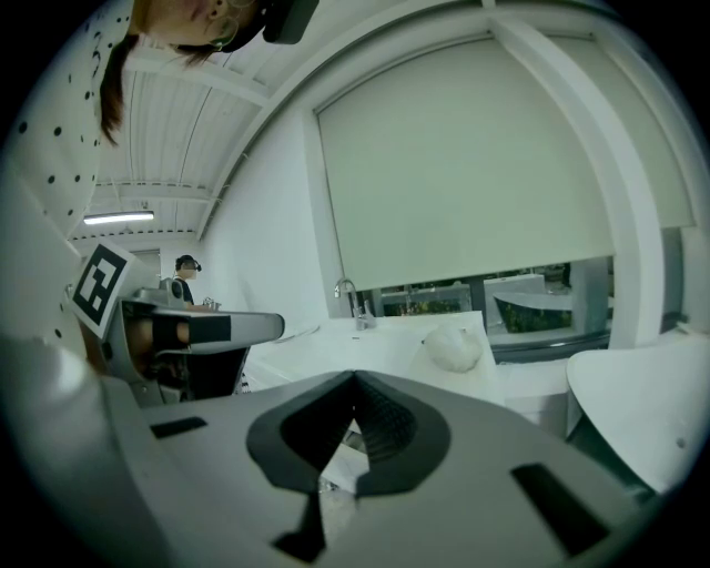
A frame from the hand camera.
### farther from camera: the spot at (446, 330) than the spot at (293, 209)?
No

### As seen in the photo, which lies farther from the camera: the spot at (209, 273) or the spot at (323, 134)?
spot at (209, 273)

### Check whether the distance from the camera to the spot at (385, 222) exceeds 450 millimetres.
Yes

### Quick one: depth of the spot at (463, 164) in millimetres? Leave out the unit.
618

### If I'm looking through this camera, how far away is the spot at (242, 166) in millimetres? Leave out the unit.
1490

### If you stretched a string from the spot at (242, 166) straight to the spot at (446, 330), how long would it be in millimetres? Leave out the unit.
2446

